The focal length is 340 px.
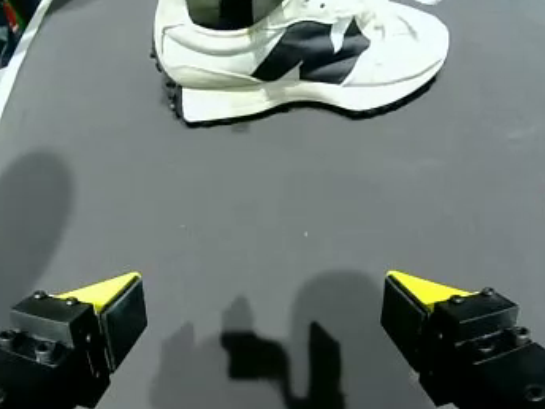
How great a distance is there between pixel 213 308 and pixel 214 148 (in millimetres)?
139

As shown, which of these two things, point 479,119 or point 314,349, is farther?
point 479,119

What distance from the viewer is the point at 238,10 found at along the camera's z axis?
24.1 centimetres

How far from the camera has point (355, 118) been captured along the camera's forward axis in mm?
303

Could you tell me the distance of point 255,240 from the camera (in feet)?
0.860

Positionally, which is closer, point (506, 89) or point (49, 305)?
point (49, 305)

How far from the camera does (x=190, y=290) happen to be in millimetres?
247

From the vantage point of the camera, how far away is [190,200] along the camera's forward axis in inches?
10.86

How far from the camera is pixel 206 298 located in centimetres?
24.5

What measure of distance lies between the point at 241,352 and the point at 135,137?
0.712ft

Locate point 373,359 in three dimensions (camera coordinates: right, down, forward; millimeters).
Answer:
(74, 117, 224)

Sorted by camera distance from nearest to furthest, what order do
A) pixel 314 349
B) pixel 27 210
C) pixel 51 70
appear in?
pixel 314 349 → pixel 27 210 → pixel 51 70

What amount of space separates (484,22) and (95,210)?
544 millimetres

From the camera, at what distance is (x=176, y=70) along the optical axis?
254 millimetres

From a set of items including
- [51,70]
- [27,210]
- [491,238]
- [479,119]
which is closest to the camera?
[491,238]

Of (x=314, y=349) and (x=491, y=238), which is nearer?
(x=314, y=349)

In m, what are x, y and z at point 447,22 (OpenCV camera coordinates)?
(0.240, -0.235, 0.360)

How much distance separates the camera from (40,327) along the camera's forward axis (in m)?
0.065

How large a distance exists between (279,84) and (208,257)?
156mm

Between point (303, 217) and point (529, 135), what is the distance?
27.8 centimetres

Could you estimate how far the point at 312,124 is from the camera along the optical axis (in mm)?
301

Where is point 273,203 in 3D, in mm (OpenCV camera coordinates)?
(1, -1, 273)

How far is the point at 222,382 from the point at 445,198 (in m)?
0.235
